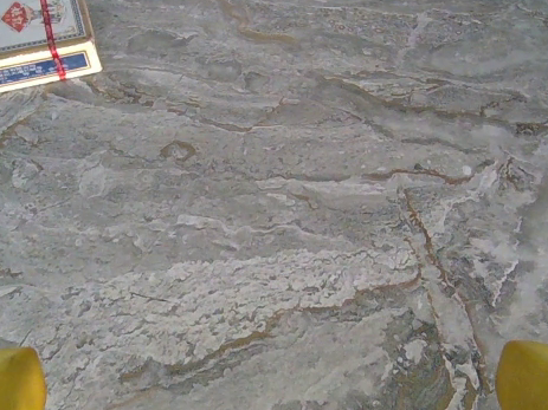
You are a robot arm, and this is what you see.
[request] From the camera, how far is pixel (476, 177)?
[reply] It's 19.9 centimeters away.
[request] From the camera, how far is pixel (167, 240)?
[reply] It's 17.2 centimeters away.
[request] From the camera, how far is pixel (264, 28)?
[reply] It's 25.1 centimeters away.
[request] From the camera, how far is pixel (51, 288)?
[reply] It's 15.8 centimeters away.
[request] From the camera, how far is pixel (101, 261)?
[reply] It's 16.5 centimeters away.
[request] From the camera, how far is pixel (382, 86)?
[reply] It's 22.9 centimeters away.
